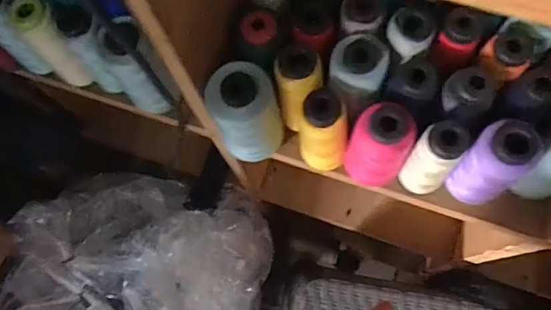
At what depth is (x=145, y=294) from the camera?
2.367 ft

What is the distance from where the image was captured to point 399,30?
0.384m

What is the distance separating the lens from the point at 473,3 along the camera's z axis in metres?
0.179

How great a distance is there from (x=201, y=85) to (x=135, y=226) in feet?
1.467

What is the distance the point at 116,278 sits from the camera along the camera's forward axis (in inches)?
28.43

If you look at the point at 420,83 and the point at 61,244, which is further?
the point at 61,244

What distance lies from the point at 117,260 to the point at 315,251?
1.581ft

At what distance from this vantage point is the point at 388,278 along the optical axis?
3.498 feet

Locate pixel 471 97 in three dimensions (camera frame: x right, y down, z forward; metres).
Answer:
(0.151, -0.044, 0.365)

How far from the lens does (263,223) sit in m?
0.756

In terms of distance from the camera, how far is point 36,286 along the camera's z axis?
2.534 feet

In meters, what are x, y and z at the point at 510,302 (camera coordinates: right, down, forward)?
(0.459, 0.289, 0.927)

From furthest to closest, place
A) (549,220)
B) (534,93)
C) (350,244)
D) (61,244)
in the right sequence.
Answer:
(350,244), (61,244), (549,220), (534,93)

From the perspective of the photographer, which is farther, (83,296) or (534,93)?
(83,296)

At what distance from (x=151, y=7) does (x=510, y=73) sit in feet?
0.918

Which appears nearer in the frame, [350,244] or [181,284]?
[181,284]

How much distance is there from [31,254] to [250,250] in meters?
0.328

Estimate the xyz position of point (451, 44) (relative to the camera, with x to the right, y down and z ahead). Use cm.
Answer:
(14.7, -9.2, 39.7)

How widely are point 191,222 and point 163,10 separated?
0.500 metres

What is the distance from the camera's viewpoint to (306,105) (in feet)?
1.237

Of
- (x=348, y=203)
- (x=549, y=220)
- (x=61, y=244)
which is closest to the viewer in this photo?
(x=549, y=220)

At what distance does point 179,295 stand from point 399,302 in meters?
0.312

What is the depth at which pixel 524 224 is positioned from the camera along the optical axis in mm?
449
